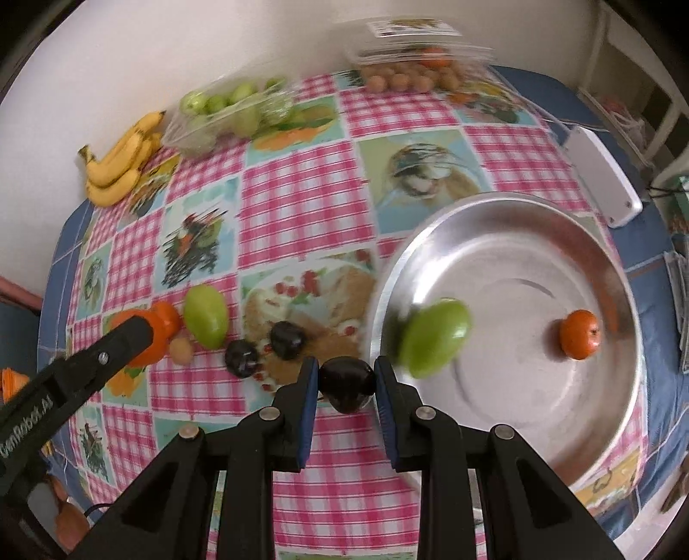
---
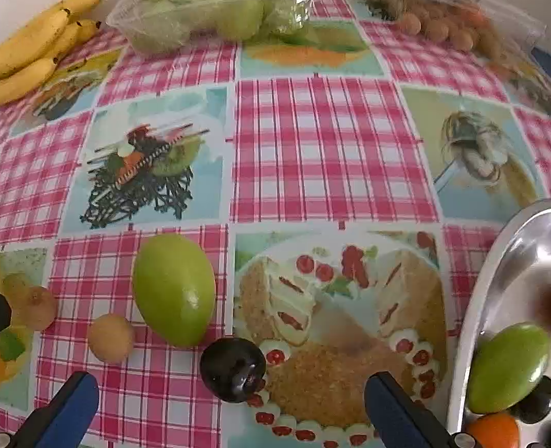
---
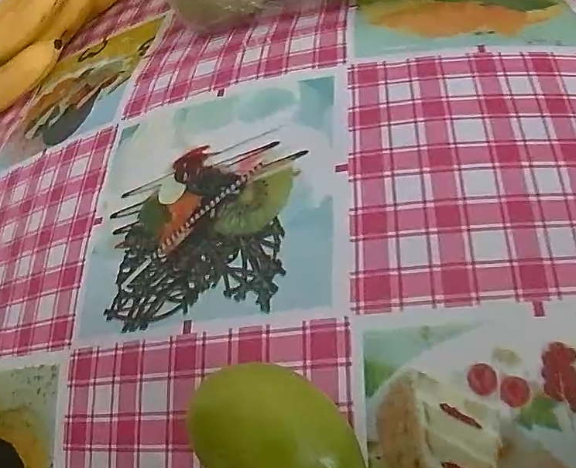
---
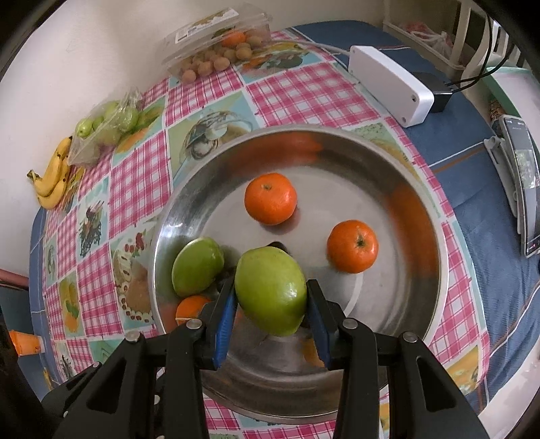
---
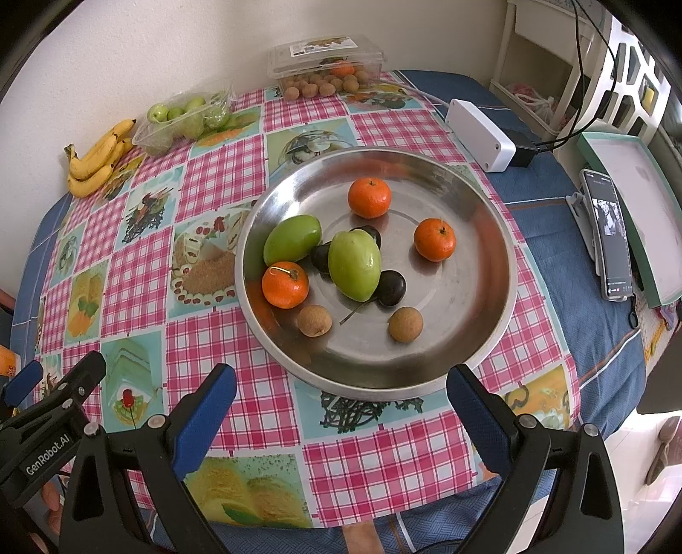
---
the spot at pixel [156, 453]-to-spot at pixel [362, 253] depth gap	12.9 cm
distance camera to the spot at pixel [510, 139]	23.7 cm
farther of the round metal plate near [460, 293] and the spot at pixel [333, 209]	The spot at pixel [333, 209]
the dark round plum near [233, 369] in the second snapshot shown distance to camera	12.0 cm
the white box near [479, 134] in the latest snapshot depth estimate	24.4 cm
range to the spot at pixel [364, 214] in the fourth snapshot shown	15.3 cm
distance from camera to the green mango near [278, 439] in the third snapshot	11.0 cm
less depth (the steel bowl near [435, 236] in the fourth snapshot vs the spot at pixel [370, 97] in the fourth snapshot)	The steel bowl near [435, 236] in the fourth snapshot
